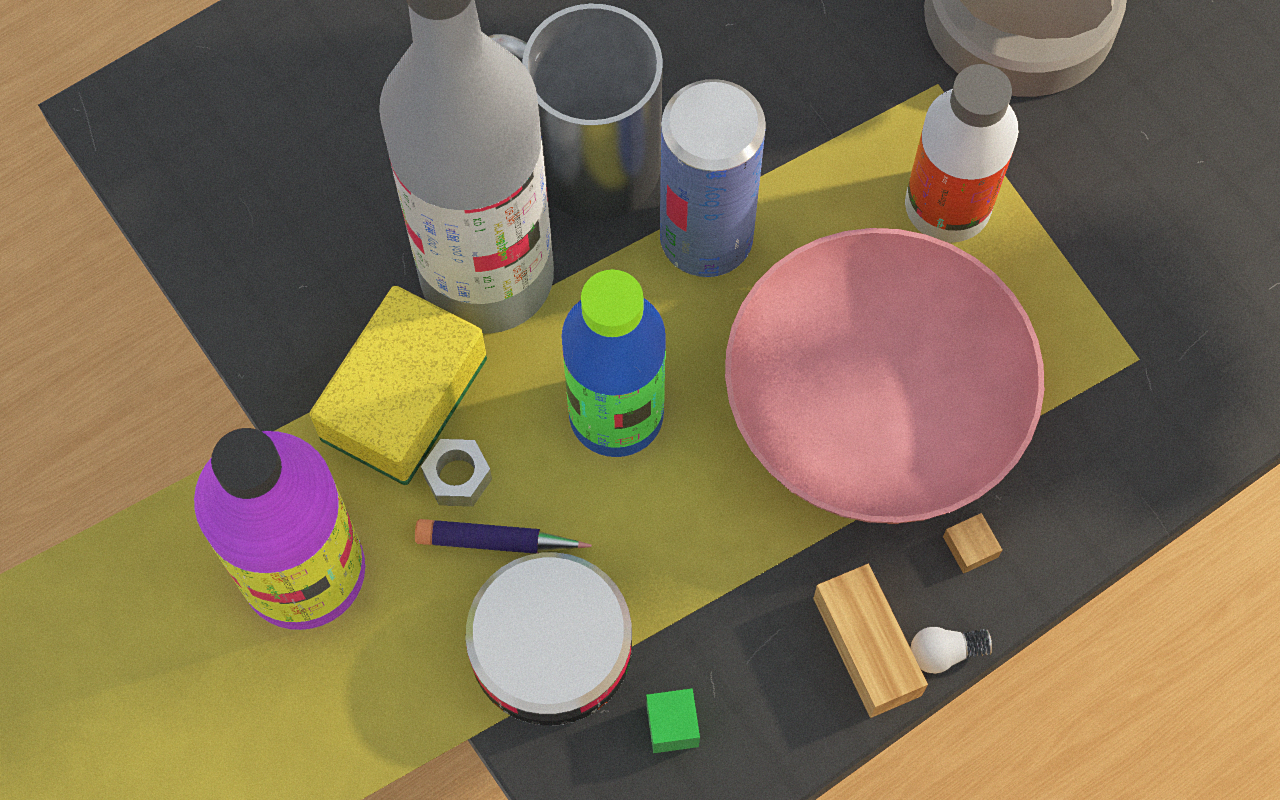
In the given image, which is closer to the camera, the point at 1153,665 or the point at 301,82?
the point at 301,82

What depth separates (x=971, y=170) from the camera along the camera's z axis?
1072 millimetres

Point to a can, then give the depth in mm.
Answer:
(710, 176), 1028 mm

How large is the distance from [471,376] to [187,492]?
166 millimetres

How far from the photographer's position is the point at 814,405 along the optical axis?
111.0 cm

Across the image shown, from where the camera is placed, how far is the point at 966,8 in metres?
1.170

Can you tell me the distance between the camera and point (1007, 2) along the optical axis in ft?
3.667

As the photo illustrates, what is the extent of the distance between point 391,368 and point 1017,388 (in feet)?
1.103

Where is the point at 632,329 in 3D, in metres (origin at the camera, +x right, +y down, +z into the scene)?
(-0.004, -0.034, 0.981)

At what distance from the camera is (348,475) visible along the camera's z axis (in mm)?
1100

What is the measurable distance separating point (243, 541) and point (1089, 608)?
1.024 m

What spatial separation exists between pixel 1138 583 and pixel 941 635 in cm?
80.4

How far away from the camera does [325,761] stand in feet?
3.418

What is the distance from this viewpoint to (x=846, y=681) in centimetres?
105.8

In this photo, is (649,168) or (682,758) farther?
(649,168)

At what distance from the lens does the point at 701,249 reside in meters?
1.107

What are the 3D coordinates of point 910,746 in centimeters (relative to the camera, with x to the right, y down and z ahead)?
(23.2, 29.7, 174.0)

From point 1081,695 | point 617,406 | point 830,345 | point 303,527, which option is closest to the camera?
point 303,527
